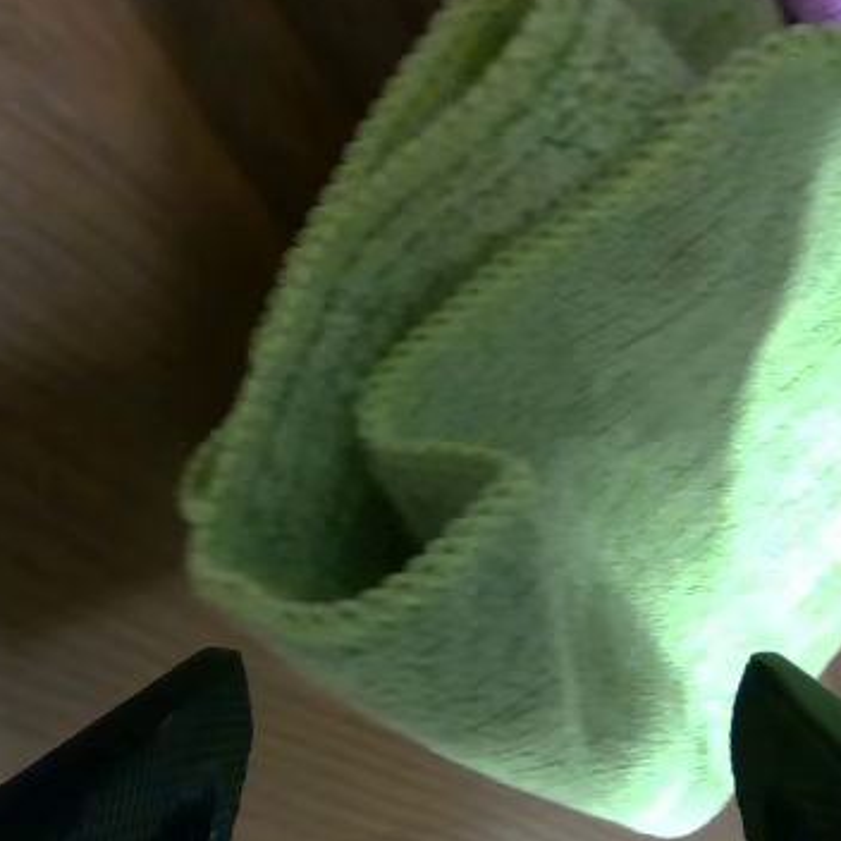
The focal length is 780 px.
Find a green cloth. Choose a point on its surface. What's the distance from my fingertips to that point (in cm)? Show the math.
Where the fingertips would meet: at (476, 690), depth ≈ 9.5 cm
Green cloth: at (581, 462), depth ≈ 11.3 cm
Ahead = object depth − fingertip depth = 11.3 − 9.5 = 1.8 cm
Right of the fingertips ≈ 1.5 cm
Down from the fingertips ≈ -2.7 cm
Distance = √(ahead² + right² + down²) = √(1.8² + 1.5² + (-2.7)²) = 3.6 cm
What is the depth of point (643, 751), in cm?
12.3
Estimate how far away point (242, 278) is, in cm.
10.6
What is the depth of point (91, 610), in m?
0.107
